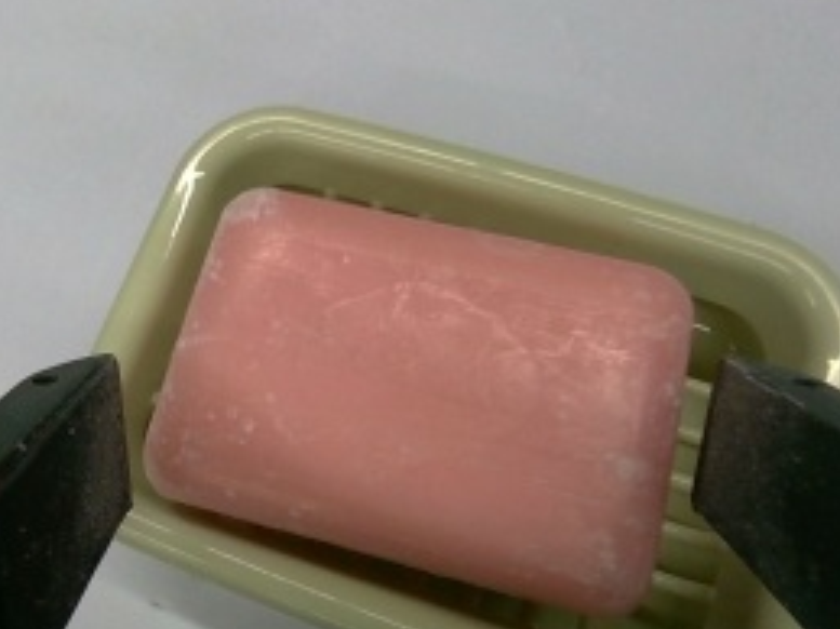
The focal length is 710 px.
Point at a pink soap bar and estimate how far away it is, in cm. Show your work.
Pixel: (416, 413)
Opposite edges: (183, 331), (671, 453)
Span in pixels = √((671 - 183)² + (453 - 331)²) = 503 px
Real span ≈ 7.5 cm
Distance = focal length · real span / span in pixels = 710 · 7.5 / 503 = 10.6 cm
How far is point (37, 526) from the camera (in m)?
0.073
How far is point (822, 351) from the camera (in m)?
0.112
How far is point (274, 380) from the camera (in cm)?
10.6
